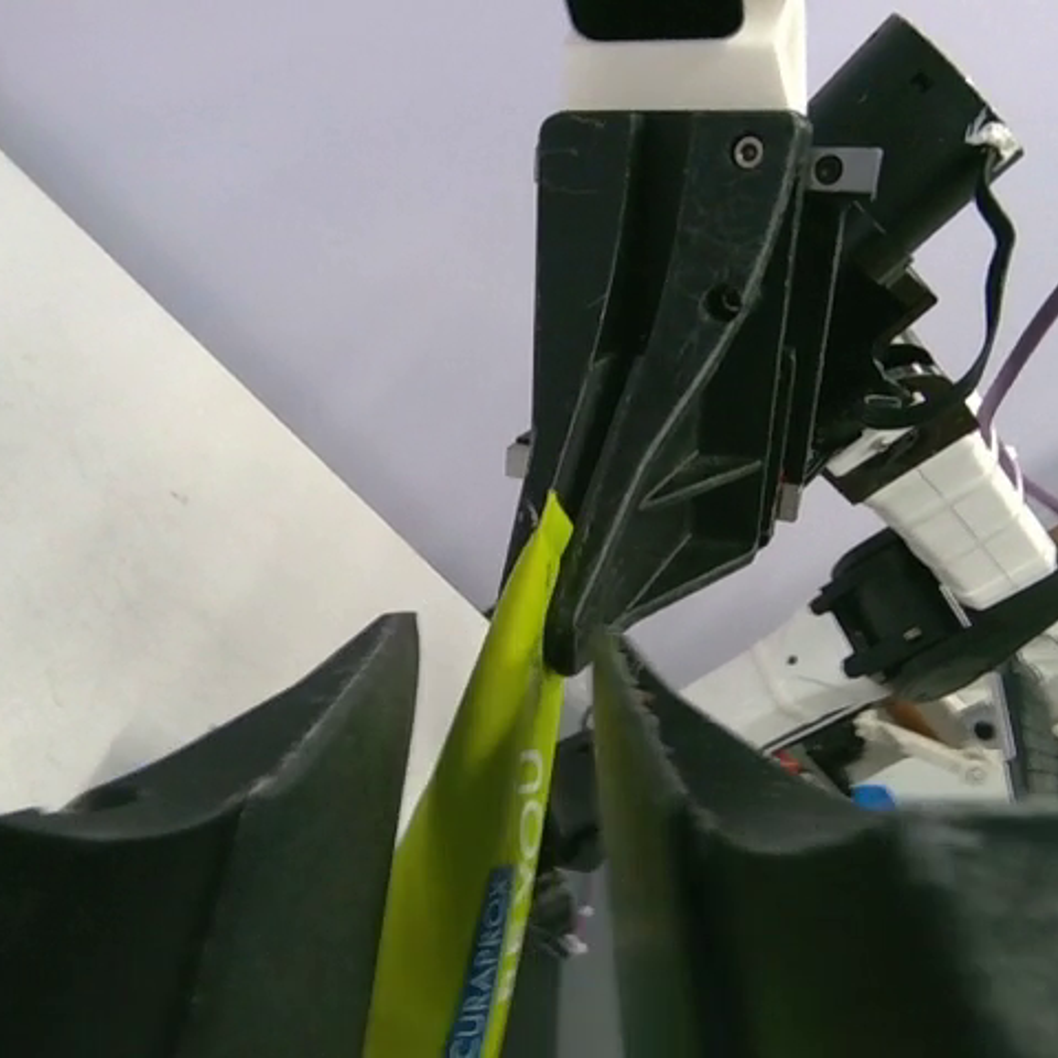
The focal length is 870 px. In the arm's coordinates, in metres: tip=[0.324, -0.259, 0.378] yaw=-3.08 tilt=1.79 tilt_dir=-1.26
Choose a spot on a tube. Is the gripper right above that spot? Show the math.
Tube: pixel (477, 880)
Going straight down, the gripper lands at: (499, 638)
Gap right in the image: about 0.020 m, after correcting for the viewing angle (in raw pixels, the point is left of the landing spot)
Gap up in the image: about -0.026 m
Image right, in the arm's axes = (cos(yaw), sin(yaw)) = (cos(-3.08), sin(-3.08)) = (-0.998, -0.062)
Image up, in the arm's axes = (-sin(yaw), cos(yaw)) = (0.062, -0.998)
Move = gap right * image right + gap up * image up = 0.020 * (-0.998, -0.062) + (-0.026) * (0.062, -0.998) = (-0.022, 0.025) m
Goal = tip + move = (0.324, -0.259) + (-0.022, 0.025) = (0.302, -0.234) m
Length of the move = sqrt((-0.022)^2 + 0.025^2) = 0.033 m
Lined up (within 0.02 m)? 0.033 >= 0.02, so no
